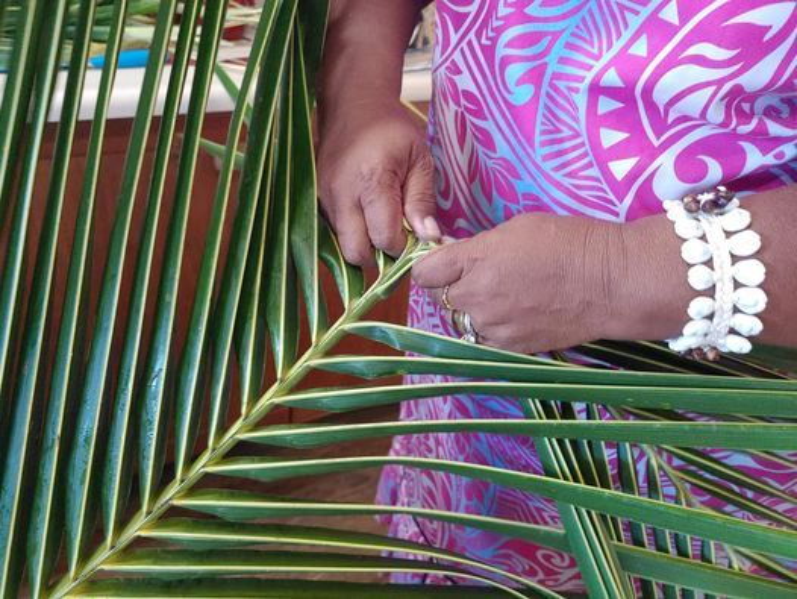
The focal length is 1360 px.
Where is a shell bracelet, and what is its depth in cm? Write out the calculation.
Position in the image: (720, 249)
Endpoints: (712, 190), (725, 351)
Span in the image = √((725 - 712)² + (351 - 190)²) = 162 px
Physical span ≈ 7.6 cm
Distance = focal length · physical span / span in the image = 1360 · 7.6 / 162 = 63.8 cm
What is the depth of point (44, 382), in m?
0.65
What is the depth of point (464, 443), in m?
0.90
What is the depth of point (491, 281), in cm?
66.6
